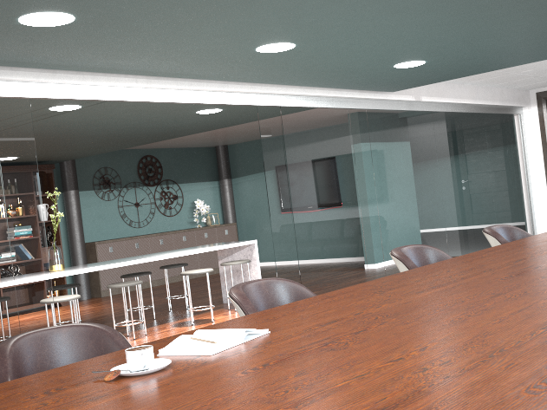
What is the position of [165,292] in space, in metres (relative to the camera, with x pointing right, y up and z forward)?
(-1.53, -1.24, 11.05)

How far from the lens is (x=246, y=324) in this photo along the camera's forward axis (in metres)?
2.41

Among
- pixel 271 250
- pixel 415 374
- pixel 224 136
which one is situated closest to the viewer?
pixel 415 374

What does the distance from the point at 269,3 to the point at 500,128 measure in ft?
21.6

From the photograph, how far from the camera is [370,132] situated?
7.41 metres

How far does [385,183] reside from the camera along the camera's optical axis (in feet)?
24.7

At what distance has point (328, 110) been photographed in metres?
6.95

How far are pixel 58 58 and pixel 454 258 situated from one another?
2.48 m

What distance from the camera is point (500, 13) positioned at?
4.46 metres

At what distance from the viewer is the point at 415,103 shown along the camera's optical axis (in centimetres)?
806

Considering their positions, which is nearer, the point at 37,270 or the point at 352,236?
the point at 37,270

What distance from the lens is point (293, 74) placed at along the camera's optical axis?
19.3ft

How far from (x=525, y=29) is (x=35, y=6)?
10.5ft

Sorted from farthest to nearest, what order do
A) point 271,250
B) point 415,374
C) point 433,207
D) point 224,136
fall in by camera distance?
point 271,250 → point 224,136 → point 433,207 → point 415,374

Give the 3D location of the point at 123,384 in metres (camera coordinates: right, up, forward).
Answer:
(-0.34, -0.40, 1.76)

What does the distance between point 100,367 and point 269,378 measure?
22.9 inches

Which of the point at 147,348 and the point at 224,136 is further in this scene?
the point at 224,136

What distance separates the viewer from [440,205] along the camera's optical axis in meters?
8.31

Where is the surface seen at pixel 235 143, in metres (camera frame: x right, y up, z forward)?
(-0.67, 1.10, 13.78)

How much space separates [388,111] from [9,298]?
4402mm

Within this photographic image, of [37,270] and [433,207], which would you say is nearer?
[37,270]

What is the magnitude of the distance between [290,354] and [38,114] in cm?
518

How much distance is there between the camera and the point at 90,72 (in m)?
4.96
